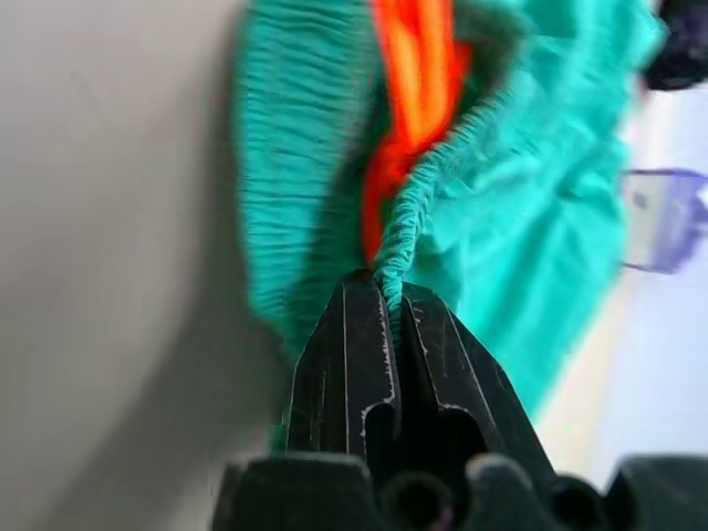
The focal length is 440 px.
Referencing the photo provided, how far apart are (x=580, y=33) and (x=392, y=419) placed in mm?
167

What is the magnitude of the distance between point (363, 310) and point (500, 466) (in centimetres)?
3.1

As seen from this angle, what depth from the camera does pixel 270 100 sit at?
95 mm

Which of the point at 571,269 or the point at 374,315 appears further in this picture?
the point at 571,269

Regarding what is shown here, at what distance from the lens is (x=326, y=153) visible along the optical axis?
0.336ft

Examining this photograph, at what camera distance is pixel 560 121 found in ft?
0.602

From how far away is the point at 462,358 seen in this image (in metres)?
0.065

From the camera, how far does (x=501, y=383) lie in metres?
0.064

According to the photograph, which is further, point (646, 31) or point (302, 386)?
point (646, 31)

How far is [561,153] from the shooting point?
201 millimetres

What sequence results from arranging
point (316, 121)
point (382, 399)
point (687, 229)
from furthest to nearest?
point (687, 229), point (316, 121), point (382, 399)

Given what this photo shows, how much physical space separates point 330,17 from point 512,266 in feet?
0.477

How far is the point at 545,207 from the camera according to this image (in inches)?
8.37

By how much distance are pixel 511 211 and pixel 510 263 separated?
3.6cm

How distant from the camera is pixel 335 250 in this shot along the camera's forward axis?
105mm

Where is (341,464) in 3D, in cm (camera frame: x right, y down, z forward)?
(-0.1, 2.3, 4.9)

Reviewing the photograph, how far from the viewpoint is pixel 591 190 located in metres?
0.235

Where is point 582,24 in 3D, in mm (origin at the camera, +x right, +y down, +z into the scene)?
(86, -89, 162)

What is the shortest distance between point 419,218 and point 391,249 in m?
0.013

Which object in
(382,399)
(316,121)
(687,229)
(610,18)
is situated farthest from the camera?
(687,229)

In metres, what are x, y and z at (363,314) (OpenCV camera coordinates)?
(0.002, 0.008, 0.071)

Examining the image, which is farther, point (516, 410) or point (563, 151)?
point (563, 151)
